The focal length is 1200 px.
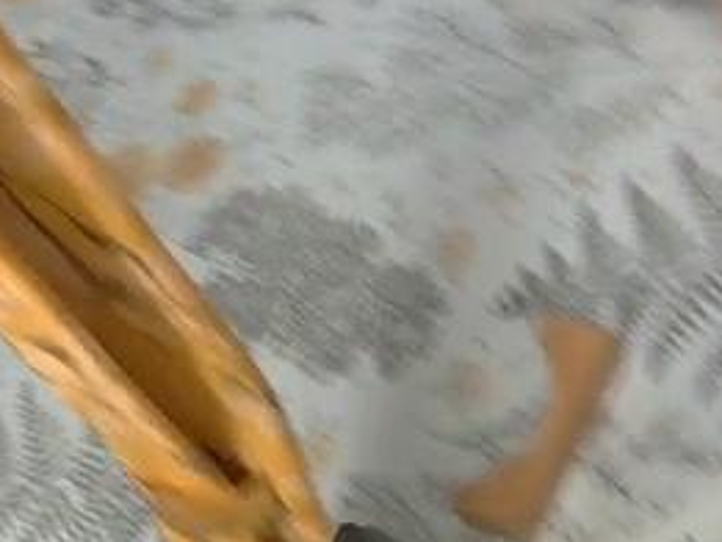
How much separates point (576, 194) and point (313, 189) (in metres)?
0.110

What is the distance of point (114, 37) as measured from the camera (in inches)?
24.91

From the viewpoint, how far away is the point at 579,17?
0.528 metres

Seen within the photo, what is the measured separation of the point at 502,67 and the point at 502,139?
0.035 metres

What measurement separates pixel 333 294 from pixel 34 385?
0.147 meters

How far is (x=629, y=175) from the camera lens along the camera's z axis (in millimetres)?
483

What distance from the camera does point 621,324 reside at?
455 mm

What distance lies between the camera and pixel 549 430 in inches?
17.46

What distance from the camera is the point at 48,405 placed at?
1.733 feet

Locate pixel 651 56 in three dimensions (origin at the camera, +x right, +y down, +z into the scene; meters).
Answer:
(0.106, -0.080, 0.507)

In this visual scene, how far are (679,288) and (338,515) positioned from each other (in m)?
0.143

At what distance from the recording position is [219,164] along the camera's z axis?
561 mm

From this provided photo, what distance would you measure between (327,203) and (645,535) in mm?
194

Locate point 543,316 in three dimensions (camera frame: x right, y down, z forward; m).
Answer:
(0.064, 0.018, 0.467)

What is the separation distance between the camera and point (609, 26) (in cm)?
52.1

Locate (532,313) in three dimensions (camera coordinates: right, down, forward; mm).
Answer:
(60, 17, 469)

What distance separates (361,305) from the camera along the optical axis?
496 millimetres

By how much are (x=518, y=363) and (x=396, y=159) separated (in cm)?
11.2
